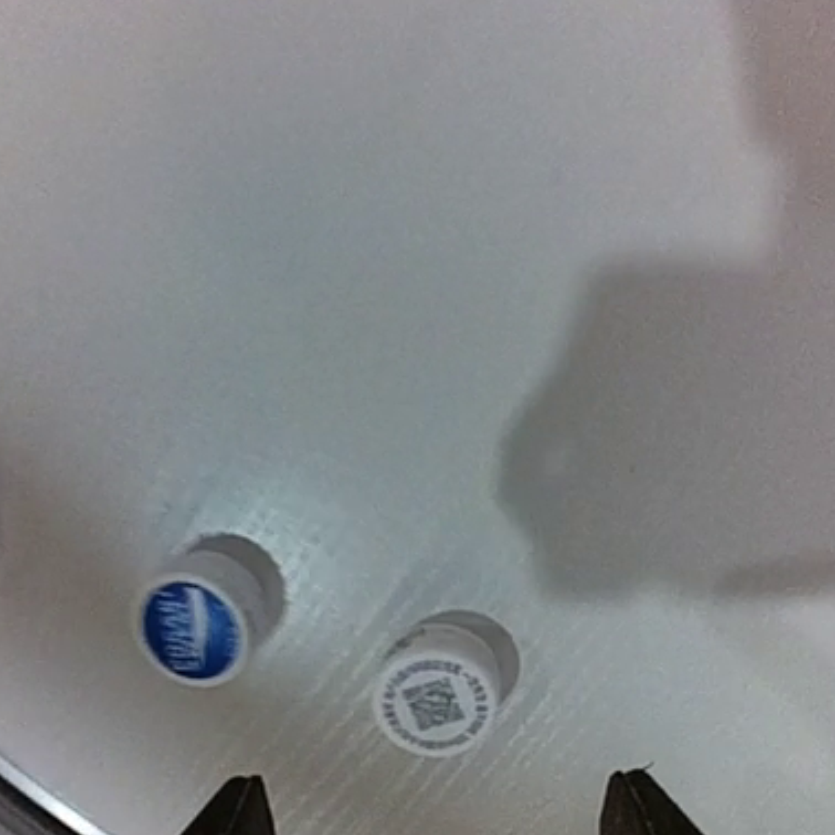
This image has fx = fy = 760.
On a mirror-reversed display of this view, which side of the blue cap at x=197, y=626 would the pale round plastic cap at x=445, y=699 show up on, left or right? Left.
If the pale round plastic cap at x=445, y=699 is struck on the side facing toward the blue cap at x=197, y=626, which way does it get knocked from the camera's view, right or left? Right.
